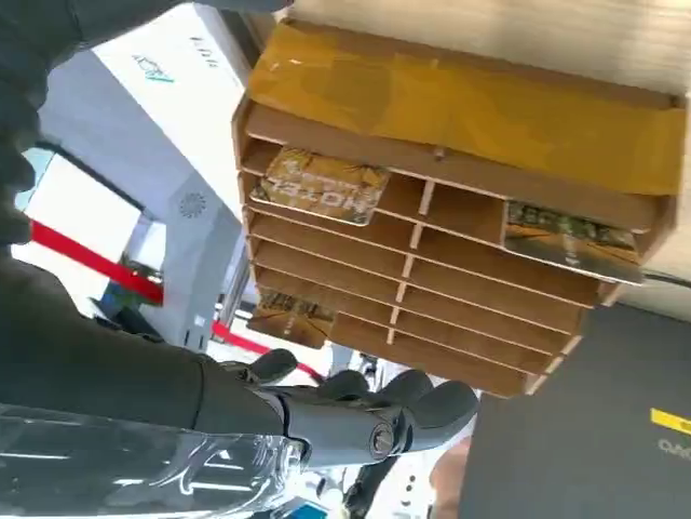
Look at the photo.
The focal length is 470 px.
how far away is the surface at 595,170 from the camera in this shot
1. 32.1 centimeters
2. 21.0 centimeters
2.
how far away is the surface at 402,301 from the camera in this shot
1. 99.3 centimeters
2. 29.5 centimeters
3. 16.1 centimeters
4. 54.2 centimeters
2.
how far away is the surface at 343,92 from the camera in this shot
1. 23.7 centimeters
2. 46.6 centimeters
1.
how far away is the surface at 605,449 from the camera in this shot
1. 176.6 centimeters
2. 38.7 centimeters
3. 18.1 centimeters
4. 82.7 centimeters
2.
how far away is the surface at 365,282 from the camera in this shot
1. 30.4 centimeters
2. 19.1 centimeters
1.
